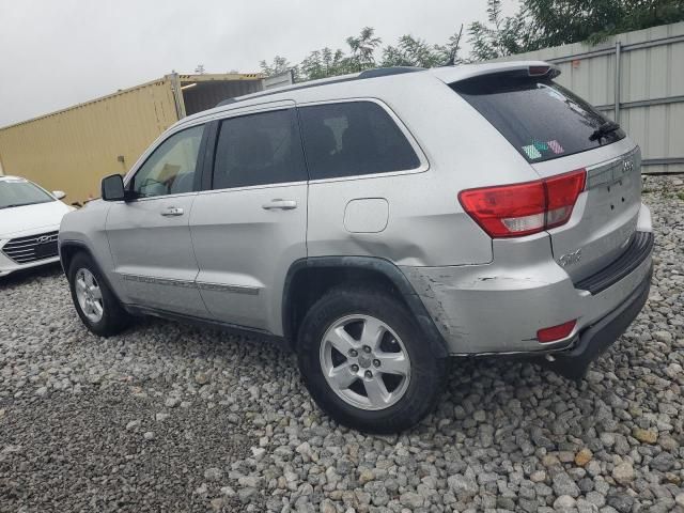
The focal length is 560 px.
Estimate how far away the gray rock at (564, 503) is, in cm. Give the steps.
Endpoints: (553, 502), (576, 502)
Real span ~ 9.6 cm
Apparent span = 576 - 553 = 23 px
Depth = focal length * real span / apparent span = 560 * 9.6 / 23 = 233.7 cm
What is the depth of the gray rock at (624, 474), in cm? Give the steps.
Endpoints: (623, 461), (623, 484)
Real span ~ 10.3 cm
Apparent span = 484 - 461 = 23 px
Depth = focal length * real span / apparent span = 560 * 10.3 / 23 = 250.8 cm
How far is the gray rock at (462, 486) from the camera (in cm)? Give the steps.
Endpoints: (448, 486), (477, 486)
Real span ~ 13.3 cm
Apparent span = 477 - 448 = 29 px
Depth = focal length * real span / apparent span = 560 * 13.3 / 29 = 256.8 cm
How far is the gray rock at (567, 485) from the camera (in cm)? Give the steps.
Endpoints: (552, 487), (578, 487)
Real span ~ 11.2 cm
Apparent span = 578 - 552 = 26 px
Depth = focal length * real span / apparent span = 560 * 11.2 / 26 = 241.2 cm
